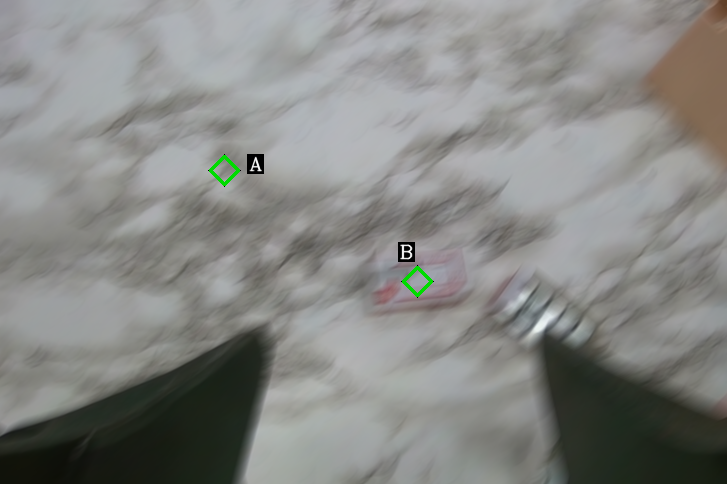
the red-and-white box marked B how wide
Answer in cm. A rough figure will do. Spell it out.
Four centimetres.
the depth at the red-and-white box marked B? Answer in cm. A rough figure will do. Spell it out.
Thirty-five centimetres.
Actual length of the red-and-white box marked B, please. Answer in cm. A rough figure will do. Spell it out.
Seven centimetres.
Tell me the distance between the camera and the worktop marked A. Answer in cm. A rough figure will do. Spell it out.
Thirty-six centimetres.
